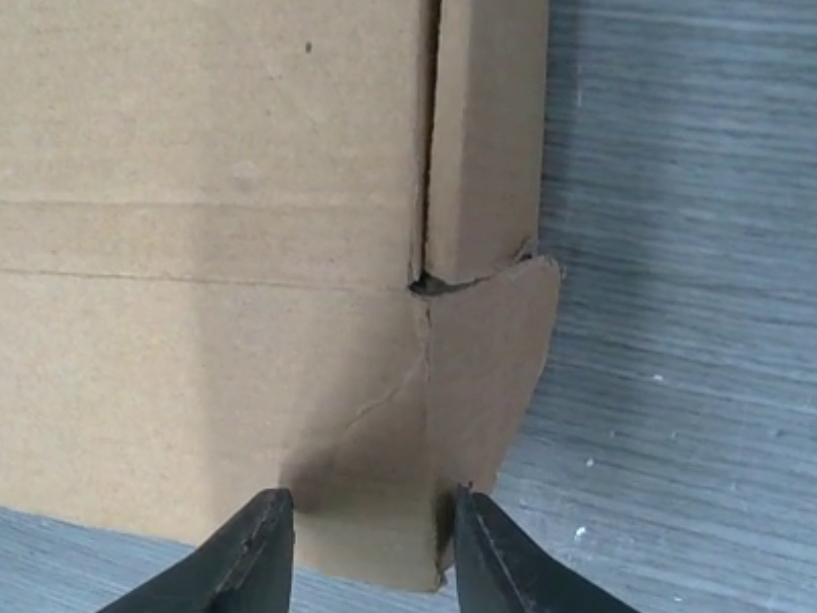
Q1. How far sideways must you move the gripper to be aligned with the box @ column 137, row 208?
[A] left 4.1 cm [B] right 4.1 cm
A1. [A] left 4.1 cm

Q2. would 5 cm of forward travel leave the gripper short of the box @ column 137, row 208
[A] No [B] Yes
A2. [A] No

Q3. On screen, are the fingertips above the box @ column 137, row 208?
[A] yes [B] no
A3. [B] no

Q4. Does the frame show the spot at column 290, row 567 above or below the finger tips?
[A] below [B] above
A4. [A] below

